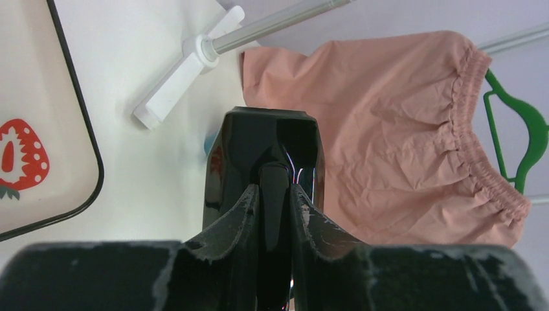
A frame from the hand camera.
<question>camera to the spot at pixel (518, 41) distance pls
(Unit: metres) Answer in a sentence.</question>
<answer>Seen from the camera, the spot at pixel (518, 41) lies at a depth of 0.696 metres.</answer>
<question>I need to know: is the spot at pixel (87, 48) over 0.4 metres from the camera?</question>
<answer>no</answer>
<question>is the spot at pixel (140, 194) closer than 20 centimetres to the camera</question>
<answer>no</answer>
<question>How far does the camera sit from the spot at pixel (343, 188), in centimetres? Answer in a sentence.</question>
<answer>Seen from the camera, the spot at pixel (343, 188) lies at a depth of 57.4 centimetres.</answer>
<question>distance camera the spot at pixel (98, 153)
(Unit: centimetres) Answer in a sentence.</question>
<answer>The camera sees the spot at pixel (98, 153) at a depth of 27.4 centimetres.</answer>
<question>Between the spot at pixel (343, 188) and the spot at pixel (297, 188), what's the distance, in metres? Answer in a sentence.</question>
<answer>The distance from the spot at pixel (343, 188) to the spot at pixel (297, 188) is 0.461 metres.</answer>
